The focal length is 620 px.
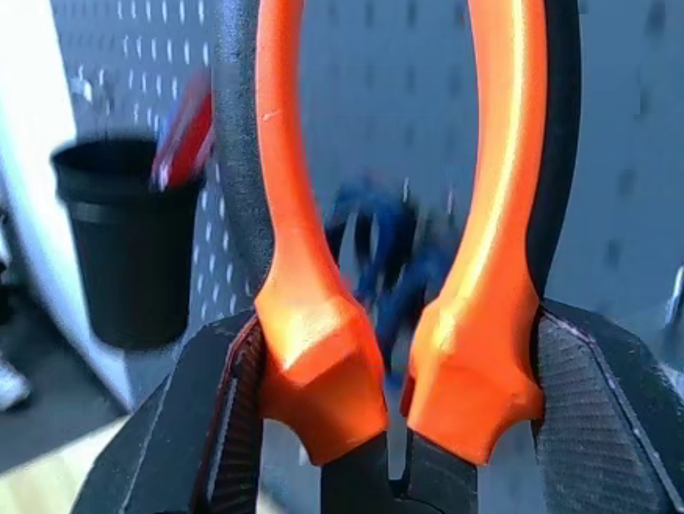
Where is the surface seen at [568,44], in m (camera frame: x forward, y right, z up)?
(0.091, 0.033, 0.030)

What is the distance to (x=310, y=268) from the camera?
88 mm

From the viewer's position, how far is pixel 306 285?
0.288 feet

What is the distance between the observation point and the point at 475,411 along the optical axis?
3.43 inches

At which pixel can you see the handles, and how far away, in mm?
(291,151), 91 mm

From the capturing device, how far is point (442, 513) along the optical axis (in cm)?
8.6

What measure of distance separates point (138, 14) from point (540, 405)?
411 mm

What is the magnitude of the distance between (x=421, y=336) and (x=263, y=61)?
1.82 inches

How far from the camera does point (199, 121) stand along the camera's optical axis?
307 millimetres

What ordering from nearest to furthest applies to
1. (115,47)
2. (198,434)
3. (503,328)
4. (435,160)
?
(198,434) < (503,328) < (435,160) < (115,47)

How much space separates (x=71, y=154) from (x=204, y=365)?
0.984 feet

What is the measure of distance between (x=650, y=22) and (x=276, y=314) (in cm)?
15.5

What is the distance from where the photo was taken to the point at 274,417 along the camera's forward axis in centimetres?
8.9

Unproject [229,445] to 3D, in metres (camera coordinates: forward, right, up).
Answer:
(0.070, -0.013, -0.022)

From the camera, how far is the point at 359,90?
28.5cm

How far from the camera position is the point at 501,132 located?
0.091m

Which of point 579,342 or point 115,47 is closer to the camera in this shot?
point 579,342

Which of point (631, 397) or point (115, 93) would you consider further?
point (115, 93)
